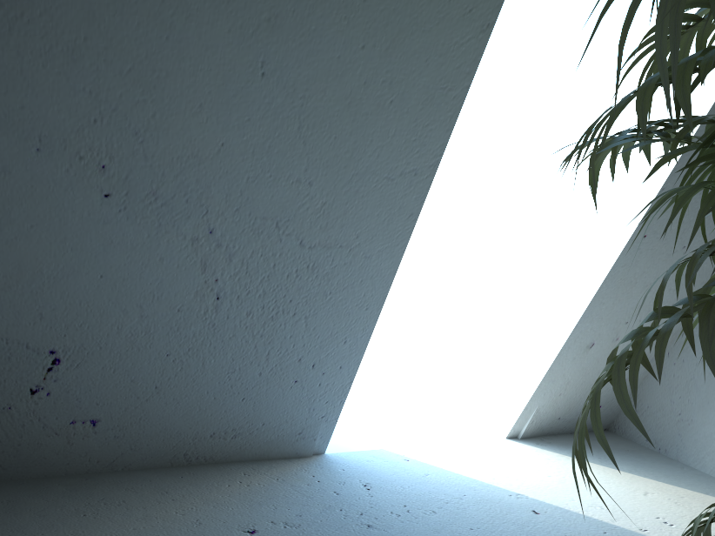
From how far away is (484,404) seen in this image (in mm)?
2809

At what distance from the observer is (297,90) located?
4.97 feet

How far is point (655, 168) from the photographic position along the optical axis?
2.63ft

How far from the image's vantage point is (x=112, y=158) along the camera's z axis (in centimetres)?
151

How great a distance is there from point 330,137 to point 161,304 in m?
0.57

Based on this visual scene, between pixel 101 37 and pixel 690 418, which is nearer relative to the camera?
pixel 101 37

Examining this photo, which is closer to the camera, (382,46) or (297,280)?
(382,46)

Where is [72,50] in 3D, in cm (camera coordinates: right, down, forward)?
(-50, -38, 134)

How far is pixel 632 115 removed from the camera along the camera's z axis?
2.11 m

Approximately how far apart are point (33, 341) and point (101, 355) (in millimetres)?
160

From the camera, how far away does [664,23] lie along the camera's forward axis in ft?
1.54

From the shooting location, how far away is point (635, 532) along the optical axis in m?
1.95

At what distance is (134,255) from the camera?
66.4 inches

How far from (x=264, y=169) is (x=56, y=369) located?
73cm

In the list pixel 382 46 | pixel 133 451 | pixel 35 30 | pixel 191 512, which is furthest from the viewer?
pixel 133 451

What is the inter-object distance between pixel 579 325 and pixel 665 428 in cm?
56

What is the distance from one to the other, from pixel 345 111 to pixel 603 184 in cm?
98

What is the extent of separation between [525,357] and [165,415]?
1.18m

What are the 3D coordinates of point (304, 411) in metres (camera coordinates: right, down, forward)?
(-0.16, 0.41, 2.25)

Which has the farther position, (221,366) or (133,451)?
(133,451)

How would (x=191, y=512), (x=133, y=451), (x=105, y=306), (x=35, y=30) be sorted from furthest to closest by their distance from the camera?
1. (x=133, y=451)
2. (x=191, y=512)
3. (x=105, y=306)
4. (x=35, y=30)

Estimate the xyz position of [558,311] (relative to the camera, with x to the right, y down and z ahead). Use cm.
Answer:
(63, 14, 241)

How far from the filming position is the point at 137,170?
5.06 ft
